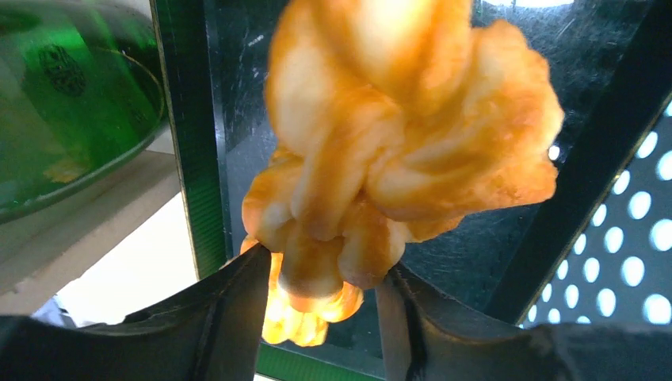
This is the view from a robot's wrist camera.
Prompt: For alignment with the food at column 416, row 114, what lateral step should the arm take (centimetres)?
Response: 2.9 cm to the right

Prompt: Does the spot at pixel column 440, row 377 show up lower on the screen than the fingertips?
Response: yes

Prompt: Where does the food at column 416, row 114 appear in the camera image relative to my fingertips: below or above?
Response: above

